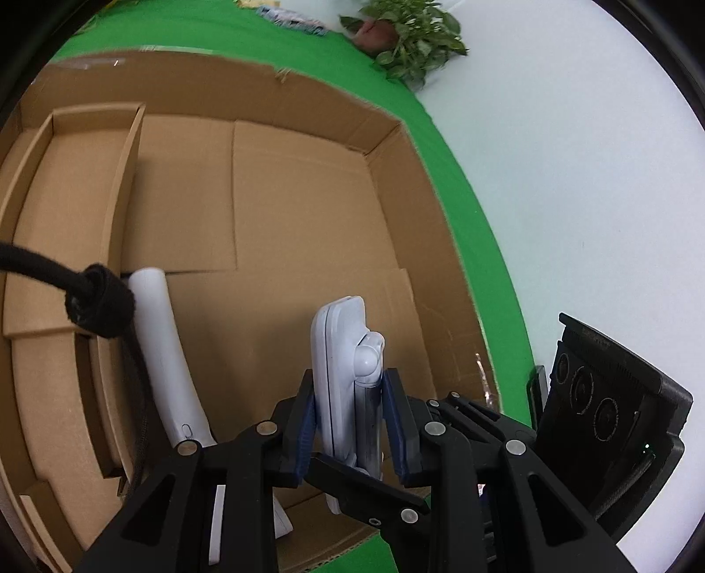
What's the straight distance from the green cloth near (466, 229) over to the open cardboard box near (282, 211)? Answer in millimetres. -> 403 millimetres
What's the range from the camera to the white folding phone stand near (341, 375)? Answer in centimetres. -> 10.7 centimetres
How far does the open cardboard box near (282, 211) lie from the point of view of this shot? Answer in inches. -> 9.2 inches
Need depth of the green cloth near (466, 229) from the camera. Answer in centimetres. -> 49.9 centimetres
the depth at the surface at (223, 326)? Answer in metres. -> 0.177 metres
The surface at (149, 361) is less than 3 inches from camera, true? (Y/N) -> N
